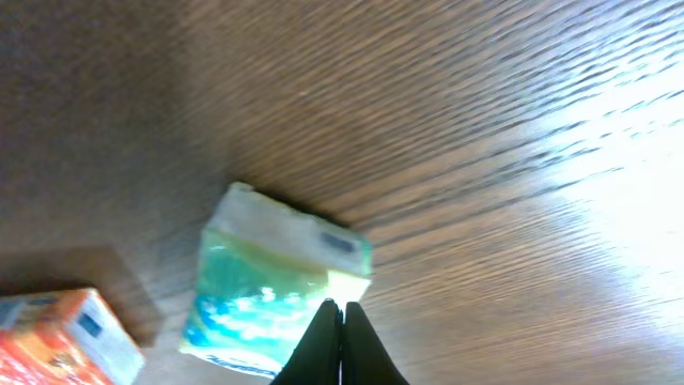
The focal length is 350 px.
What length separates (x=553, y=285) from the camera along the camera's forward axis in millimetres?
137

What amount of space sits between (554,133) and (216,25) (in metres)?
0.10

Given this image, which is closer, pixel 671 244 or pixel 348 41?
pixel 348 41

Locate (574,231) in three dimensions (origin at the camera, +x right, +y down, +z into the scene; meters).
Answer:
(0.083, 0.014, 0.122)

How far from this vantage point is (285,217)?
11.6 cm

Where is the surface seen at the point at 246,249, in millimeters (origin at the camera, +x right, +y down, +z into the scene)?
(-27, 17, 102)

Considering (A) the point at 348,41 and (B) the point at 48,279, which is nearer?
(A) the point at 348,41

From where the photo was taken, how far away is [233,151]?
0.374 ft

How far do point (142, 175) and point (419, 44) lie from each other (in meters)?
0.10

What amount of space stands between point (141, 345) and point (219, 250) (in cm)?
12.0

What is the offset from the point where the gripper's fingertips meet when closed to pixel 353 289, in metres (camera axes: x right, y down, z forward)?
(0.005, -0.004, 0.013)

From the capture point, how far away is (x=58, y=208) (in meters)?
0.13

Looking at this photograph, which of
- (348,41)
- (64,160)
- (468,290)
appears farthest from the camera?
(468,290)

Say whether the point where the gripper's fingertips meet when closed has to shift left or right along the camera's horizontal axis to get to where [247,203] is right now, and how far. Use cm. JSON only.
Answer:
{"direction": "left", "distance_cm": 3.0}

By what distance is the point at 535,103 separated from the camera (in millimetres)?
99

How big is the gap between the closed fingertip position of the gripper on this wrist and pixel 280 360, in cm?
4.1

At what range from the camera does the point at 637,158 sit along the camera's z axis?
106 mm

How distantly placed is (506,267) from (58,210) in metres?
0.17

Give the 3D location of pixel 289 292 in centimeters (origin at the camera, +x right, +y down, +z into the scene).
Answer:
(-1.5, 3.0, 10.4)

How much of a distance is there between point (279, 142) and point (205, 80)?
0.03 meters

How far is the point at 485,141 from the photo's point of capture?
10.6cm

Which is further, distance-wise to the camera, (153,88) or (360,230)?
(360,230)

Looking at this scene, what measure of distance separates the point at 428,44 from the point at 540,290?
108 mm

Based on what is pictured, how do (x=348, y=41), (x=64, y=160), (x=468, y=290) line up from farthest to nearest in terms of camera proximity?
(x=468, y=290) → (x=64, y=160) → (x=348, y=41)

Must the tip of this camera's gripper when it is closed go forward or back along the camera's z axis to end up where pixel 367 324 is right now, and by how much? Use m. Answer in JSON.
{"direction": "back", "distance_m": 0.017}

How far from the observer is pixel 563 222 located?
0.394ft

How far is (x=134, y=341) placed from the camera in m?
0.17
